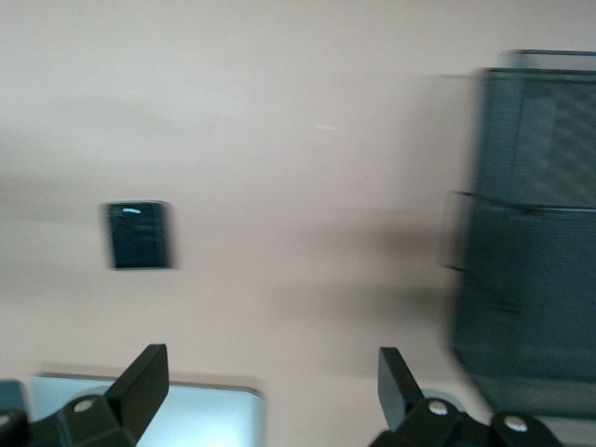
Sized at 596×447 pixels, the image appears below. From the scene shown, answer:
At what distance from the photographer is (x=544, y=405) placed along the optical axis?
0.31 metres

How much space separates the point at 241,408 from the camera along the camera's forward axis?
0.47 metres

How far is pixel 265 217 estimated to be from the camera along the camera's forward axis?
1.412 feet

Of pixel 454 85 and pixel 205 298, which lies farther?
pixel 205 298

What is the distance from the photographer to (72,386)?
0.48 meters

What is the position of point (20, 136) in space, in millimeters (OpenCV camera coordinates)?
(-338, -107, 431)

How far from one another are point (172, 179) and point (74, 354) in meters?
0.27

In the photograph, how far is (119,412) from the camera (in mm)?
112

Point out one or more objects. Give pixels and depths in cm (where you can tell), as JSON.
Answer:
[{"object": "black wire-mesh basket", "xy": [531, 233]}, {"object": "closed silver laptop", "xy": [207, 415], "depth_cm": 47.6}, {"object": "small squarish black phone", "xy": [137, 235], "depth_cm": 44.3}]

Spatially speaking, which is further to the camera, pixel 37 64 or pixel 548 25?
pixel 37 64

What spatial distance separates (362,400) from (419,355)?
95mm

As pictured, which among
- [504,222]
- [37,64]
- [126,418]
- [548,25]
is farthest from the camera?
[37,64]

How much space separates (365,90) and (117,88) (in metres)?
0.28

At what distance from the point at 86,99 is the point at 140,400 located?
0.41m

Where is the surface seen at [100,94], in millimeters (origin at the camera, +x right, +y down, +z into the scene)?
(-234, -153, 417)

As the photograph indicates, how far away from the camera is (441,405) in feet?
0.34

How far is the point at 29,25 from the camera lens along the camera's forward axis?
40.9cm

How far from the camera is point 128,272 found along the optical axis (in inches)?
17.78
